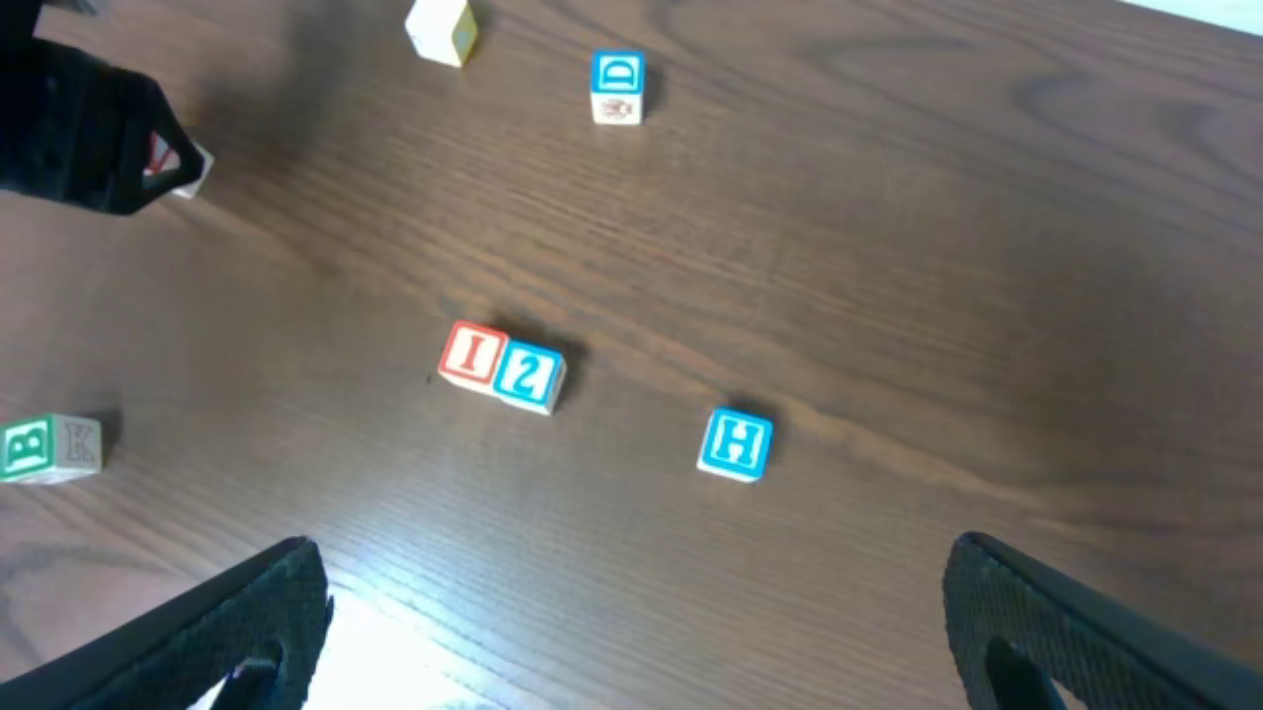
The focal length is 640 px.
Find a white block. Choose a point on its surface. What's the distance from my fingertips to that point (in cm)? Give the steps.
Where the fingertips would meet: at (624, 587), depth ~ 9.5 cm
White block: at (454, 36), depth ~ 39.3 cm
Ahead = object depth - fingertip depth = 39.3 - 9.5 = 29.8 cm
Right of the fingertips ~ -10.5 cm
Down from the fingertips ~ -23.0 cm
Total distance = sqrt(ahead**2 + right**2 + down**2) = sqrt(29.8**2 + (-10.5)**2 + (-23.0)**2) = 39.1 cm
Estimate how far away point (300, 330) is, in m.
0.37
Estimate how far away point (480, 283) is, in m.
0.38
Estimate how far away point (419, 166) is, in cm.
39.9
